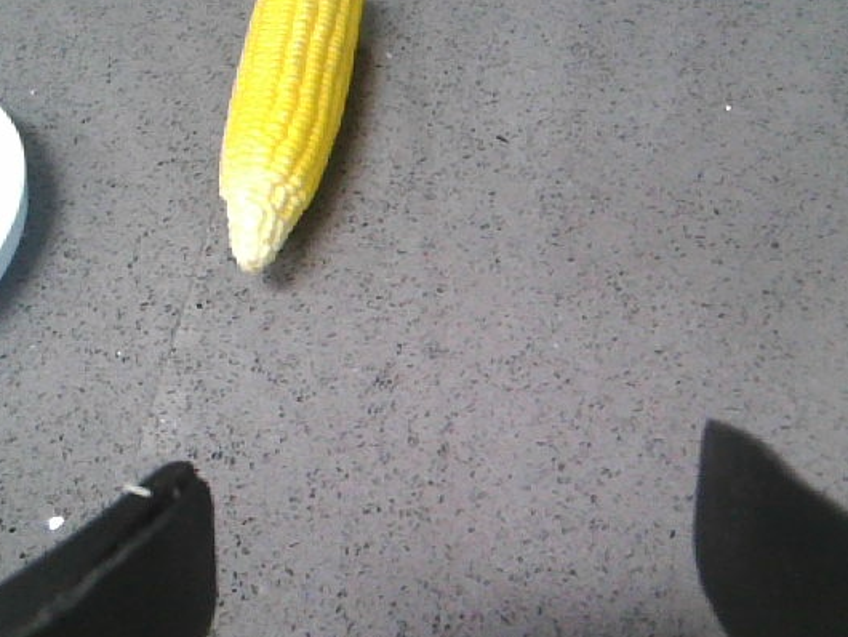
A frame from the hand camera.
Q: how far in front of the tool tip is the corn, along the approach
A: about 24.2 cm
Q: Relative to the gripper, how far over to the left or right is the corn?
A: 6.7 cm to the left
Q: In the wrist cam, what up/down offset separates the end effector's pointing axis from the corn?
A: 4.3 cm up
